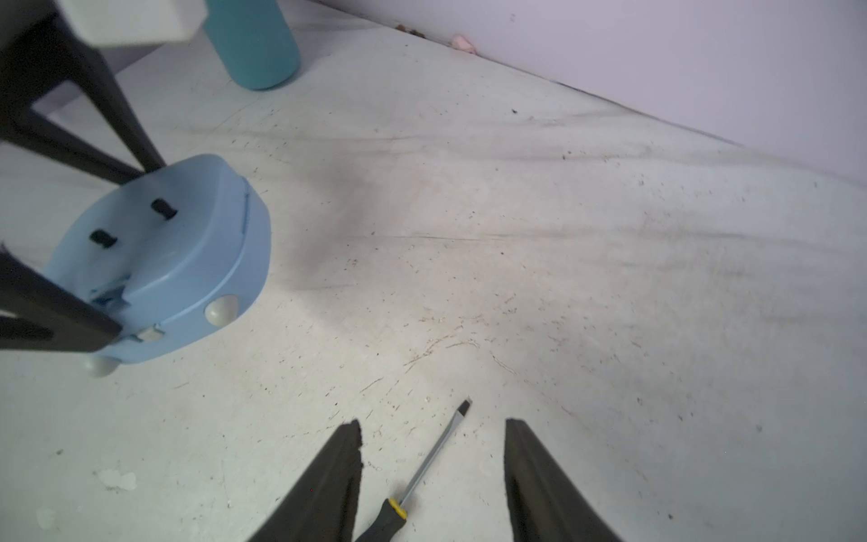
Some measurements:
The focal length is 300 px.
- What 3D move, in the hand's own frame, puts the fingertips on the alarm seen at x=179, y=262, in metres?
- 0.100m left, 0.034m up, 0.046m forward.
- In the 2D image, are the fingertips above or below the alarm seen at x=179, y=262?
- Below.
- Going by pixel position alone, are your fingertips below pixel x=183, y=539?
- No.
